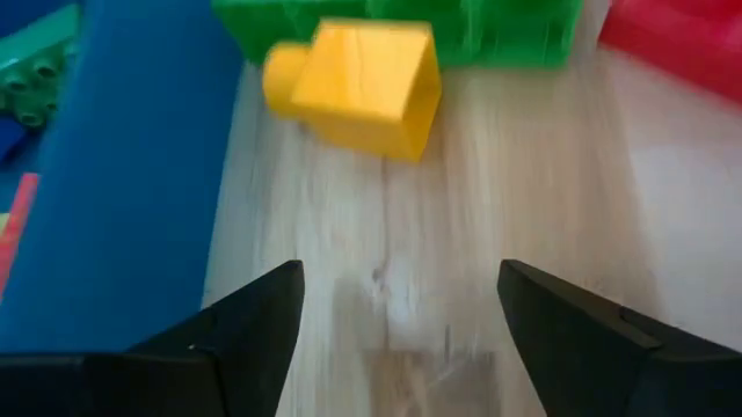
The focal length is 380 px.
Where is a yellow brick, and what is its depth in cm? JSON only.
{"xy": [366, 85], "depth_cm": 11.0}
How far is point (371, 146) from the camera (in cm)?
12.8
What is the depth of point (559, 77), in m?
0.127
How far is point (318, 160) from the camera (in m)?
0.144
